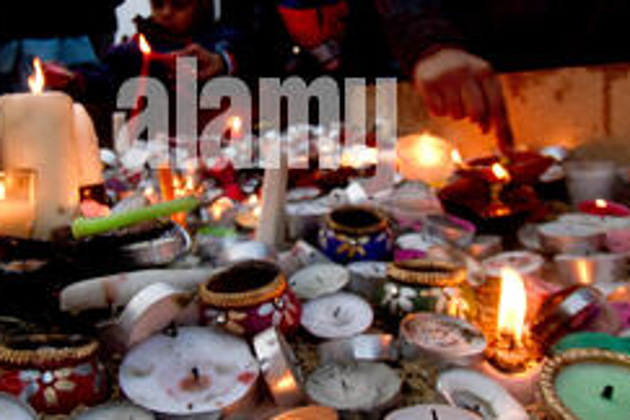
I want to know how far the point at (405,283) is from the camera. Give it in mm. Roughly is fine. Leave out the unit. 352
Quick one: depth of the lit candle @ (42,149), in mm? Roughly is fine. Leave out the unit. 426
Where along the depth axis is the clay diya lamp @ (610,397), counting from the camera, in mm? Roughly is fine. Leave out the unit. 283
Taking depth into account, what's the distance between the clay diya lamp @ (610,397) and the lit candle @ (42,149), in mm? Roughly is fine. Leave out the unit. 379
